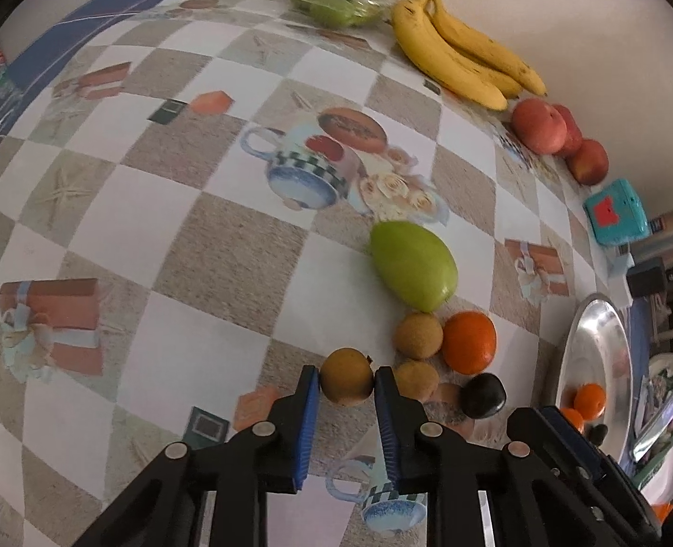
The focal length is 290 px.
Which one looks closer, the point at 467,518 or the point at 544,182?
the point at 467,518

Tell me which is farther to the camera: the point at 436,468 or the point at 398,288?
the point at 398,288

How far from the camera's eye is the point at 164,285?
0.127m

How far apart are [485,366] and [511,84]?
13.35 inches

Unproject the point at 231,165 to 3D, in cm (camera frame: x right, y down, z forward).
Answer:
(-6.2, -6.5, 15.7)

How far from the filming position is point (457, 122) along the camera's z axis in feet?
0.770

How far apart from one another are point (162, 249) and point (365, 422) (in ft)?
0.455

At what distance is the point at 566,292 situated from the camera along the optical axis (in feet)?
0.731

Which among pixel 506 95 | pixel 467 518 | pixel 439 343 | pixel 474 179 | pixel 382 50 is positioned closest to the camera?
pixel 467 518

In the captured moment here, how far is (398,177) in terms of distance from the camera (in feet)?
0.622

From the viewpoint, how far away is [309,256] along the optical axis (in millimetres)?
155

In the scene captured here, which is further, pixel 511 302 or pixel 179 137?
pixel 511 302

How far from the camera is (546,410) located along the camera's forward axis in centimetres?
11.0

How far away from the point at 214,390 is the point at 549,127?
0.393 meters

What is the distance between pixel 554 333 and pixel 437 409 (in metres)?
0.146

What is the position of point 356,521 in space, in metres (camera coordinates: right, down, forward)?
(0.010, 0.133, 0.115)

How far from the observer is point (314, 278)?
0.152 metres

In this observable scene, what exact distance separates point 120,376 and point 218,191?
0.111m

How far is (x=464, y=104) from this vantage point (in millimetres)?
255

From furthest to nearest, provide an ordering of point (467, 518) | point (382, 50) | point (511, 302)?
point (382, 50) > point (511, 302) > point (467, 518)

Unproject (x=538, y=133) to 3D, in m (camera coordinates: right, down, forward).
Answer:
(0.228, -0.168, 0.247)

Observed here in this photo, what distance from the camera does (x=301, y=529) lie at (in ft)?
0.350

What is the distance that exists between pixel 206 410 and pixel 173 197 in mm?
113
